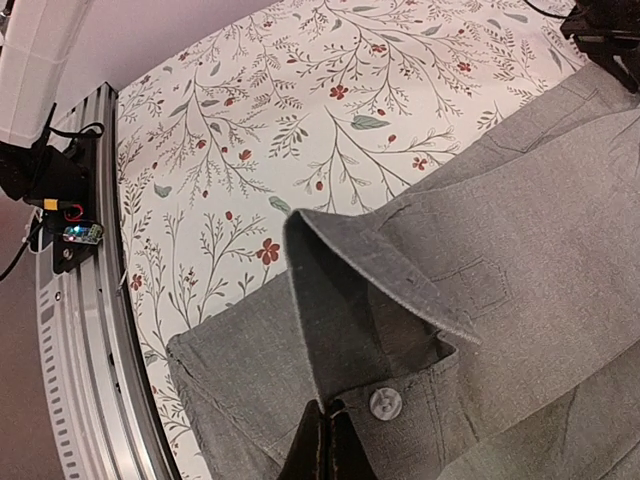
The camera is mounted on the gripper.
So how far away from us is point x=372, y=37 in this picture?
a: 12.7 inches
b: 6.2 inches
c: 26.1 inches
a
Guess how far point x=527, y=282 is from the lens.
a: 26.4 inches
b: 7.4 inches
c: 14.0 inches
d: 49.6 inches
b
Please report the distance between the lens and point x=275, y=159.
a: 6.1 inches
b: 11.1 inches
b
Hey, which is nearer the camera, point x=239, y=81 or point x=214, y=173?
a: point x=239, y=81
b: point x=214, y=173
b
